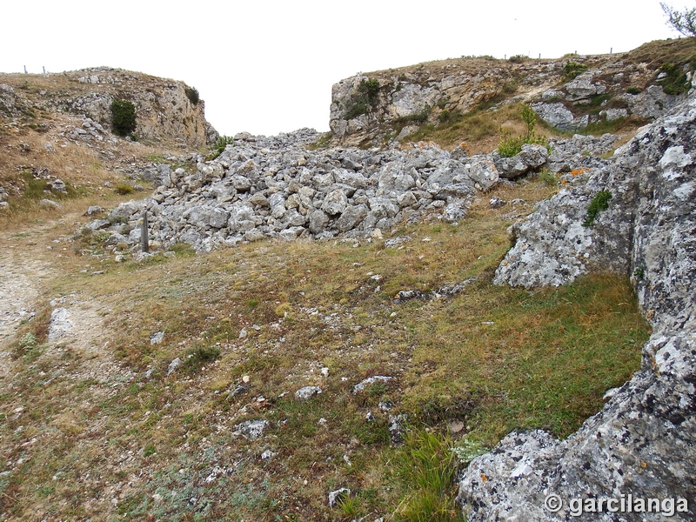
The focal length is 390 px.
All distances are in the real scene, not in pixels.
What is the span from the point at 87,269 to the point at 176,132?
36257 mm

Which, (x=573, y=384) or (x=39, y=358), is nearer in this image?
(x=573, y=384)

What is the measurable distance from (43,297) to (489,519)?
15214 millimetres

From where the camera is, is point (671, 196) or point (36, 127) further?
point (36, 127)

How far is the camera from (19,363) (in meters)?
9.30

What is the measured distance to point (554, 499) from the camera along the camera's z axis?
3.25 m

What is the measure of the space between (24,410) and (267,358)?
480cm

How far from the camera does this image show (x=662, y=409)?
298 centimetres

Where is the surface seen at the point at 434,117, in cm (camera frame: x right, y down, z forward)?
(754, -1247, 3369)

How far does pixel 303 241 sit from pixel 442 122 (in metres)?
23.0

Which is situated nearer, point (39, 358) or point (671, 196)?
point (671, 196)

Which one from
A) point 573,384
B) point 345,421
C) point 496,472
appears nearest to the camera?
point 496,472

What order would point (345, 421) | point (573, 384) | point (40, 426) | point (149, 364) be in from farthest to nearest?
point (149, 364) → point (40, 426) → point (345, 421) → point (573, 384)

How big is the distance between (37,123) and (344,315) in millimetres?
35816

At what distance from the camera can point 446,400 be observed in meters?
5.16

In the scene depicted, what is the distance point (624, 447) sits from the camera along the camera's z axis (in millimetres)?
3049

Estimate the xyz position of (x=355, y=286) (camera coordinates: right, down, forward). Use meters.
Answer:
(0.20, 0.68, 10.25)

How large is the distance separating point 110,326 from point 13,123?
29311mm

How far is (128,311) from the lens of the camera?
36.7 ft

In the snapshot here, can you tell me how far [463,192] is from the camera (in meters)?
16.2

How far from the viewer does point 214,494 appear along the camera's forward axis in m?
4.98

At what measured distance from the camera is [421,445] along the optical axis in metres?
4.62

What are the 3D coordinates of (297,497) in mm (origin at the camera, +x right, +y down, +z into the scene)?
(-604, 2850, 4664)
